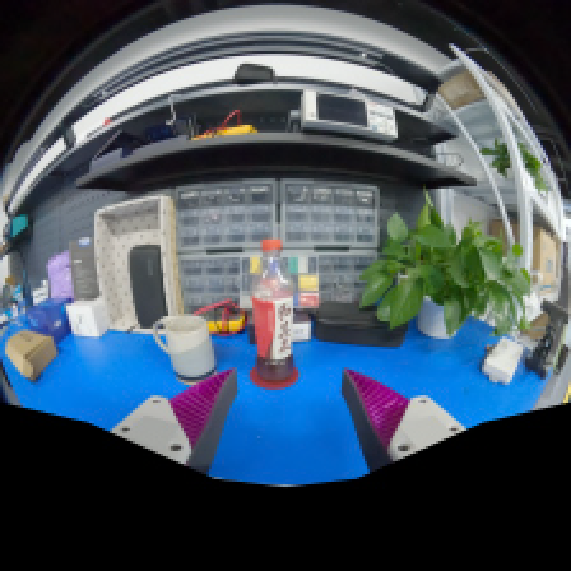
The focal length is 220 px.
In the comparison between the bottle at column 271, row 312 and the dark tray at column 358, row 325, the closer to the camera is the bottle.
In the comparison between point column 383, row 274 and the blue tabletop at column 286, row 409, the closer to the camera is the blue tabletop at column 286, row 409.
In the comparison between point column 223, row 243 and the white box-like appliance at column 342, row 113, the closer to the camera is the white box-like appliance at column 342, row 113.
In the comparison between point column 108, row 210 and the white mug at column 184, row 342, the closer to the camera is the white mug at column 184, row 342.
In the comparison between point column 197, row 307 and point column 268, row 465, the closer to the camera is point column 268, row 465.
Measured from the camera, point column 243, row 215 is 54.9 cm away.
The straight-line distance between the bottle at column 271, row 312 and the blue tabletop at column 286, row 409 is 14.8 cm.
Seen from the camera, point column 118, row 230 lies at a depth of 49.6 cm.
